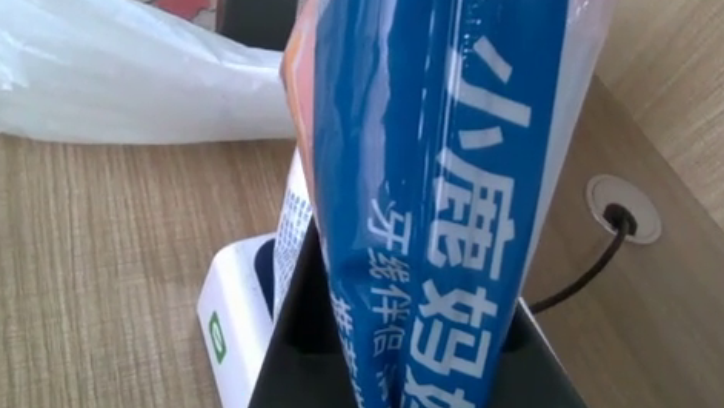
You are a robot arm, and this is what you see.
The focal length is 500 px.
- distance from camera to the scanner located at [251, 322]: 161 mm
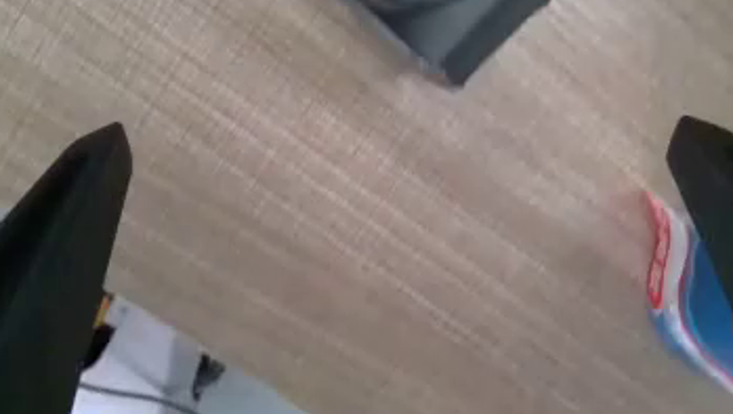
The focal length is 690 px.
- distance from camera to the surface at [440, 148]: 252 mm
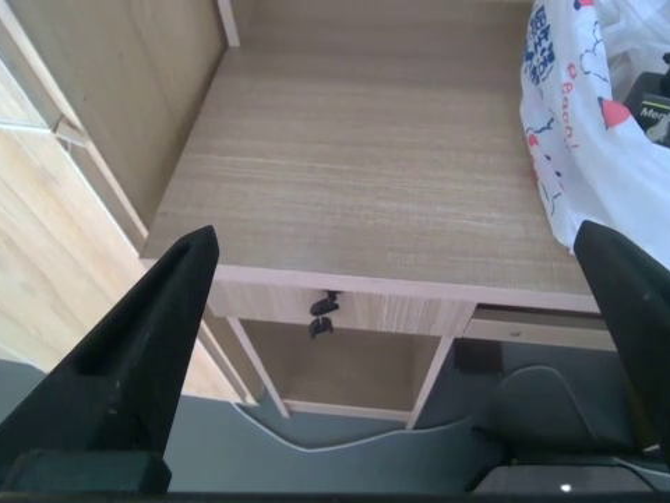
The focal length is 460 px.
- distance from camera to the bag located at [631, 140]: 325 mm
